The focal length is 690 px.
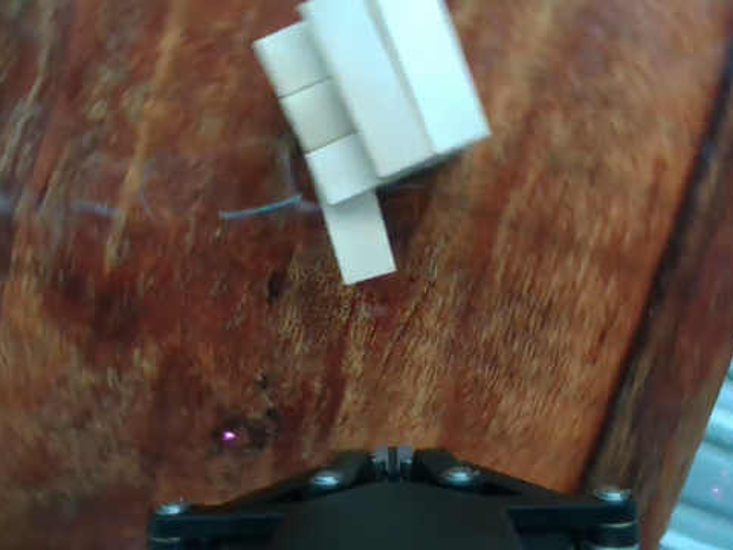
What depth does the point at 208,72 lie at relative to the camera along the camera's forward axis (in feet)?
1.247

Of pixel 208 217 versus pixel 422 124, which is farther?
pixel 208 217

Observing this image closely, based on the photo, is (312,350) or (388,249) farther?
(312,350)

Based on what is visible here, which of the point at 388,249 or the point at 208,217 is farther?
the point at 208,217

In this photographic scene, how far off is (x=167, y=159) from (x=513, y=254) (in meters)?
0.201

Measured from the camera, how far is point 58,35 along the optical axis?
1.239ft

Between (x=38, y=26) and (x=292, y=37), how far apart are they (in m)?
0.168

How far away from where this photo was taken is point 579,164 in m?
0.387

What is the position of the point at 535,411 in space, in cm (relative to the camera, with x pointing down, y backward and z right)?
(8.1, -40.4, 10.0)

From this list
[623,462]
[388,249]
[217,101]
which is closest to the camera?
[388,249]

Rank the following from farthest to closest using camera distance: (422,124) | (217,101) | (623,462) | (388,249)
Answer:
(623,462)
(217,101)
(388,249)
(422,124)

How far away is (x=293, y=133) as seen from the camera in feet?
1.261

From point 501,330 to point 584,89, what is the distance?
5.69 inches

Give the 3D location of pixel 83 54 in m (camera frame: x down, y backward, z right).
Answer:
(-0.118, -0.379, -0.151)

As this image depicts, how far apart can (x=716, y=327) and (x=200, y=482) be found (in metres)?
0.314

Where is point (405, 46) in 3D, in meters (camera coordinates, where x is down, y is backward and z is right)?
(-0.093, -0.280, 0.016)

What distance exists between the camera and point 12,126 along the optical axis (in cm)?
38.3

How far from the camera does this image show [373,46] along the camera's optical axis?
0.280 metres

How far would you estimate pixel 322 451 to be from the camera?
0.405 meters

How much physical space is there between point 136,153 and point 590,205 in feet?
0.836

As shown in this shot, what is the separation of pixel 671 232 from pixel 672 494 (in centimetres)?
15.8

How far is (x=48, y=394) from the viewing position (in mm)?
400

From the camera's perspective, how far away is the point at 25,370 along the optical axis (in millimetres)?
398
